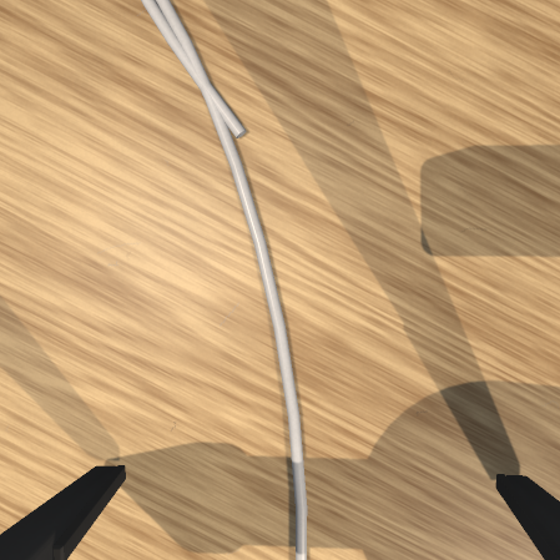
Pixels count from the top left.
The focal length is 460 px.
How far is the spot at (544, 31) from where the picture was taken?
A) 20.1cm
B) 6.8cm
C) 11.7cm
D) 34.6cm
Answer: C
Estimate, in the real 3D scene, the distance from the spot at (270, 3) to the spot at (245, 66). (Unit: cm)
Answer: 1.8cm
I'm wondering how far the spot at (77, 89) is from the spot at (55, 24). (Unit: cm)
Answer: 1.9cm
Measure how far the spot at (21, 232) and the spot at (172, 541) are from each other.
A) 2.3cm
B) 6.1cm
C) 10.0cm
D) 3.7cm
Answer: C
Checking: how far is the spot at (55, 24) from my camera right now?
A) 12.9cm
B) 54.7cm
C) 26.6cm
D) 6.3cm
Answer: A
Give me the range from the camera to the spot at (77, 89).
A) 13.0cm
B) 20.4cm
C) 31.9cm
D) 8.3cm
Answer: A
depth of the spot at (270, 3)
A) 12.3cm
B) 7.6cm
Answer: A
